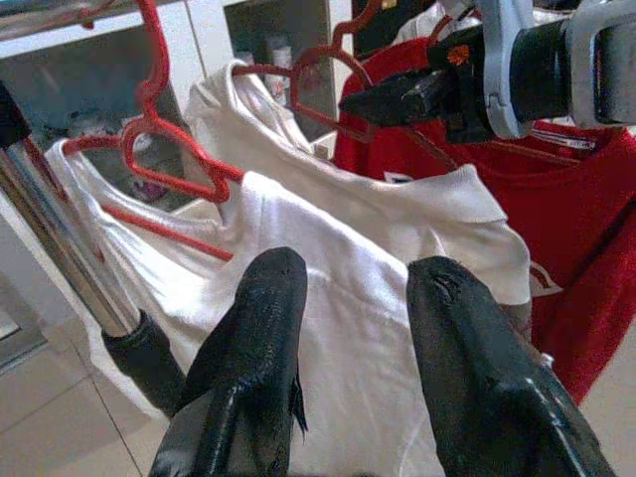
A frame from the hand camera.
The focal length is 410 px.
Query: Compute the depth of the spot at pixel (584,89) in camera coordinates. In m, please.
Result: 0.19m.
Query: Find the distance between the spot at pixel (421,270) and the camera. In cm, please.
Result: 9cm.
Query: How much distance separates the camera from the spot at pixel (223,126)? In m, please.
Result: 0.36m.
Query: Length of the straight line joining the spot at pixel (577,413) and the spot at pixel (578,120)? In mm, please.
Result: 178mm.
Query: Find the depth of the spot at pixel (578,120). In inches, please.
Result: 8in.
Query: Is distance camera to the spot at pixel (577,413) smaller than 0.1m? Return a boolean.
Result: True
